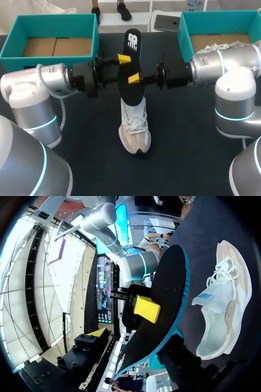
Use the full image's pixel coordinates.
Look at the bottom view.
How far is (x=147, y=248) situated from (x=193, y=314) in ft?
3.452

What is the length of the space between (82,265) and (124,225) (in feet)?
15.933

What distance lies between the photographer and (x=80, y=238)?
12.377 ft

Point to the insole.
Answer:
(165, 298)

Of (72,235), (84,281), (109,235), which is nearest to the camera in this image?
(109,235)

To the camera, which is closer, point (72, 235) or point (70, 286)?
point (72, 235)

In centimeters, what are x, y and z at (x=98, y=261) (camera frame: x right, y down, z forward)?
(-250.8, -270.0, 616.1)

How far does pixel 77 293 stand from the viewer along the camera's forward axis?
490.9cm

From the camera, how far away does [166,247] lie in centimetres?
63.2

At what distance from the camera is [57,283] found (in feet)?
11.485

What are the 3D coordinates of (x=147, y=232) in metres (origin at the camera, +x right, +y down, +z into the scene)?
(0.507, -1.813, 1.946)

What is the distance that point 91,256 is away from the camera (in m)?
5.303

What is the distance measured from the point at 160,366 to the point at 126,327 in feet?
1.567

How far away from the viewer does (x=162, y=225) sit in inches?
49.57

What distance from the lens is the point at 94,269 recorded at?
5942mm

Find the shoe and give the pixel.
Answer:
[220,311]

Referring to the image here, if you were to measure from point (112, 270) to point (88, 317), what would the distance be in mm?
4014

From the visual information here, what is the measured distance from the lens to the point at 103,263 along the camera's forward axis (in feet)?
20.384

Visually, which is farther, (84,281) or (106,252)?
(84,281)
